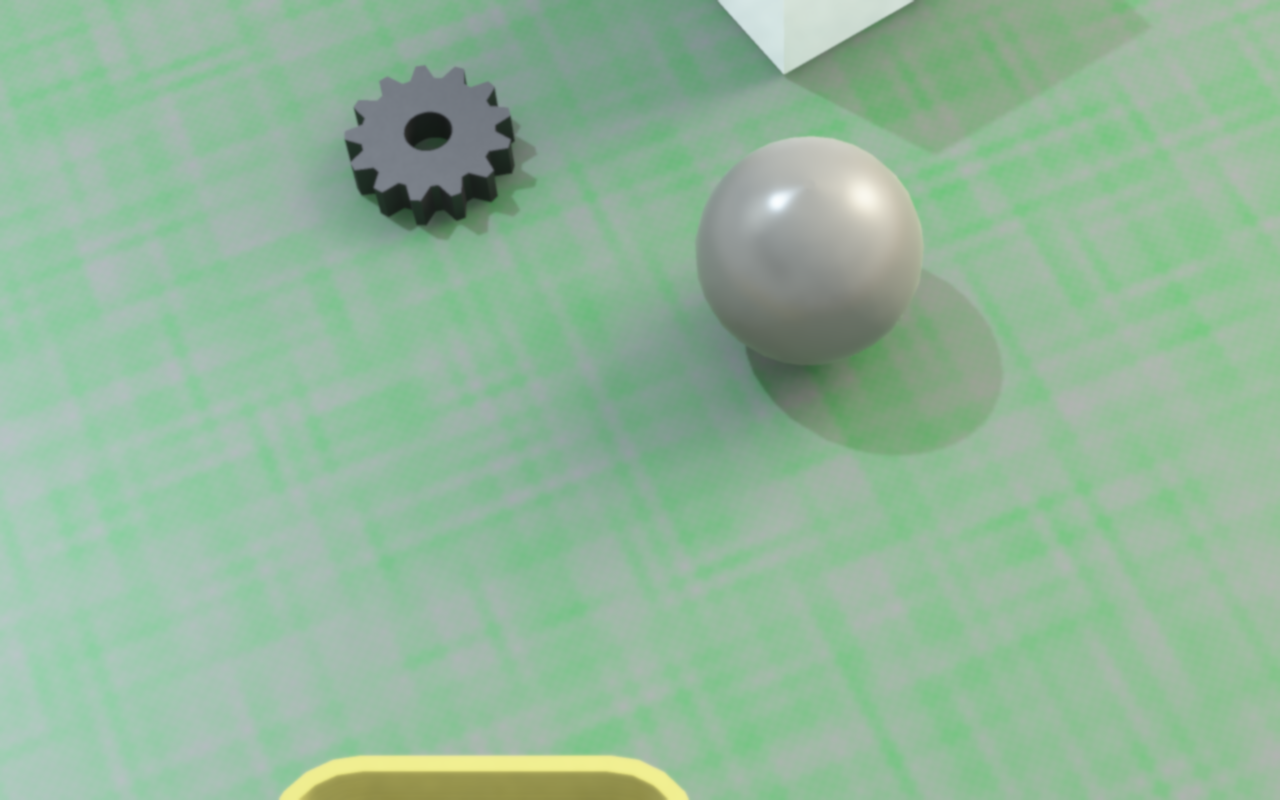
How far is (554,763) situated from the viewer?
1.339ft

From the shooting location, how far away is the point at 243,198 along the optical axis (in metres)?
0.504

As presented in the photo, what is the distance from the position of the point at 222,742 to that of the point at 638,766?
0.083 meters

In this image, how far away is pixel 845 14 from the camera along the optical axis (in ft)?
1.666

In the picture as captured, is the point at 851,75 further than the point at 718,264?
Yes

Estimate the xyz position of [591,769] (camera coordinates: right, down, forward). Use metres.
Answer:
(-0.008, 0.061, 0.407)

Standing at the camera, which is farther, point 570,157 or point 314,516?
point 570,157

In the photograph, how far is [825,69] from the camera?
0.513m

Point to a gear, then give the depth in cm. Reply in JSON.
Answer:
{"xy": [441, 168], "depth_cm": 49.4}

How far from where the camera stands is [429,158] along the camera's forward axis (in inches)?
19.51

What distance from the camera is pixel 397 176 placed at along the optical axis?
494mm

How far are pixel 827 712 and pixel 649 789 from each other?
45mm

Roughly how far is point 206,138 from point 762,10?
118 millimetres

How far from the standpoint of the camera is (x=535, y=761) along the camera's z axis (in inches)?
16.09

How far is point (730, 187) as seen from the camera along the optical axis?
1.488ft

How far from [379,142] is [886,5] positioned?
0.110m

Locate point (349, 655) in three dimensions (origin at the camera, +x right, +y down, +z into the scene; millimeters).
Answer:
(-53, 47, 450)

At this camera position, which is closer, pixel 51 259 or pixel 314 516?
pixel 314 516
